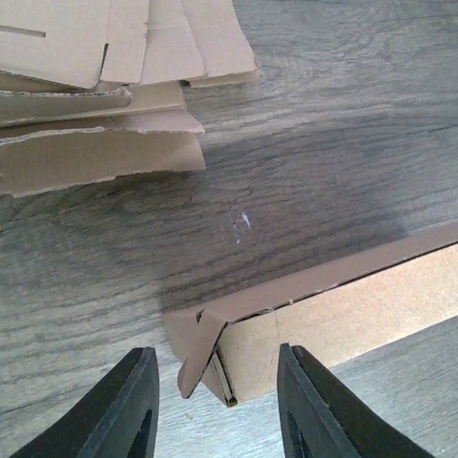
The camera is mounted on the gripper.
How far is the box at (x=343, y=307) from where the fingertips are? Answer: 5.1 cm in a straight line.
